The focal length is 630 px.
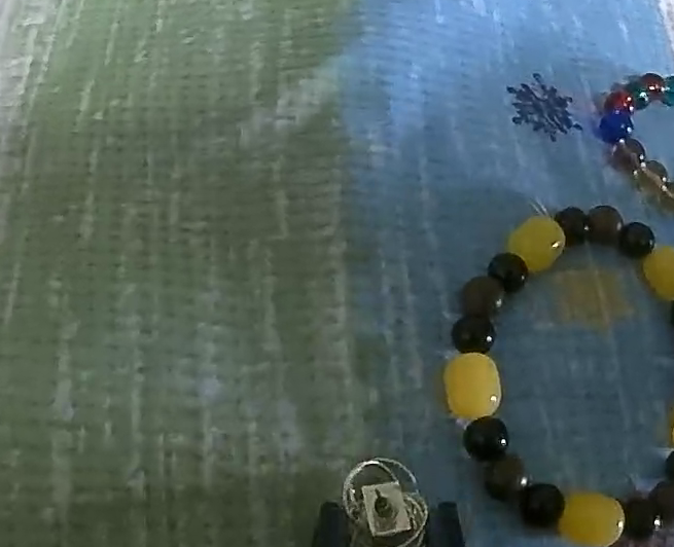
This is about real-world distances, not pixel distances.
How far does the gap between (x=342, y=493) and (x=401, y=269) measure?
0.052 m

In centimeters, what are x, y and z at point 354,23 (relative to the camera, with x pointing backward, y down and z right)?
(-17.4, -7.3, 0.4)

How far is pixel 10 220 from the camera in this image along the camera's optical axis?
134 mm

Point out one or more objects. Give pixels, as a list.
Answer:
- yellow-and-dark bead bracelet (587, 376)
- small wire-coil ring (383, 541)

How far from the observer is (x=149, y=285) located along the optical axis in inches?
5.20

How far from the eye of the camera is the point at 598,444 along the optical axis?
131mm

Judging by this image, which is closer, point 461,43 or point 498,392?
point 498,392

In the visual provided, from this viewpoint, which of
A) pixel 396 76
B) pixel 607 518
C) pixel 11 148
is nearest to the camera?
pixel 607 518

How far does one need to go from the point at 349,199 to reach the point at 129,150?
55mm

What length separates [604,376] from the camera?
139 mm

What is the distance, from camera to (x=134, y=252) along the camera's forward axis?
135 mm

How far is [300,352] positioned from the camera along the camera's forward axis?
0.429ft

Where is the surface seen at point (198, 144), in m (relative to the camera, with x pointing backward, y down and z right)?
(-0.151, -0.032, -0.034)

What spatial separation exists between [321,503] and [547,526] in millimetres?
49

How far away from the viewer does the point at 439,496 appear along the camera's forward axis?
121mm

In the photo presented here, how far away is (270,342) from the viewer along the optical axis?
13.1 centimetres

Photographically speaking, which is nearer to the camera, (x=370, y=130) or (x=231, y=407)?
(x=231, y=407)

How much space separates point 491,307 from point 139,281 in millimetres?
78
